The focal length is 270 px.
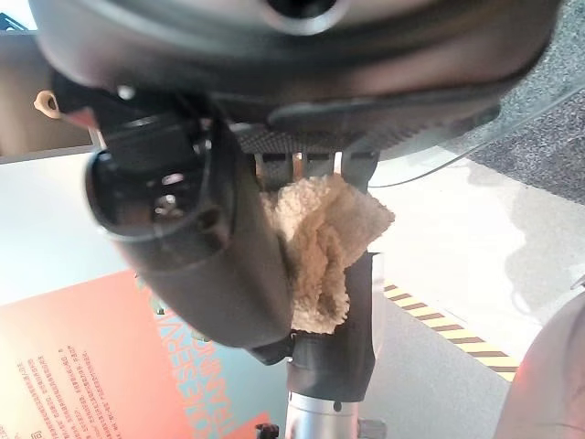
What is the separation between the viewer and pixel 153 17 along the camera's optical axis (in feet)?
0.147

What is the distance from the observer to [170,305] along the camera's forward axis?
0.266ft

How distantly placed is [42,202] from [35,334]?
0.584 meters

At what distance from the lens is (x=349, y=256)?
0.124 m

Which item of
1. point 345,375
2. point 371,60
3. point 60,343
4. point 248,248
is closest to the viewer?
point 371,60

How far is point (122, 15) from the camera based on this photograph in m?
0.045

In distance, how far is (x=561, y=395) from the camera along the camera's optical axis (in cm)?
16.0

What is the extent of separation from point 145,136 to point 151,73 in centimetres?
1.3

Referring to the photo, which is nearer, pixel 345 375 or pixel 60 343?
pixel 345 375

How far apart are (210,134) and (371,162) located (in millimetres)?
71

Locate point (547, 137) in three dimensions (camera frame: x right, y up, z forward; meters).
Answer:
(0.586, 0.207, 0.621)

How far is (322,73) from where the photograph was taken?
0.172ft

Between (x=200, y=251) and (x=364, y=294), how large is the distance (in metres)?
0.149

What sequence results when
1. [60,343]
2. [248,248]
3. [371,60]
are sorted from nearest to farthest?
[371,60] < [248,248] < [60,343]

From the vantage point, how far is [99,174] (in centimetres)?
6.2

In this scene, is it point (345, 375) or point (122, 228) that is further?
point (345, 375)

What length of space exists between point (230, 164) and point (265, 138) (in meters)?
0.016

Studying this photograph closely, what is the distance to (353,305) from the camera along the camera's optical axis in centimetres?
19.2

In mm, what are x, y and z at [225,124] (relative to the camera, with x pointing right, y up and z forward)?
(-16, 26, 70)

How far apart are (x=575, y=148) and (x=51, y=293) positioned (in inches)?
73.62

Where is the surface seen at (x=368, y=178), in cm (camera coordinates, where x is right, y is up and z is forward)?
(3.5, 2.2, 12.2)

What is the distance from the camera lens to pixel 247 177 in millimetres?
76

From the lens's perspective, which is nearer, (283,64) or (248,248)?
(283,64)
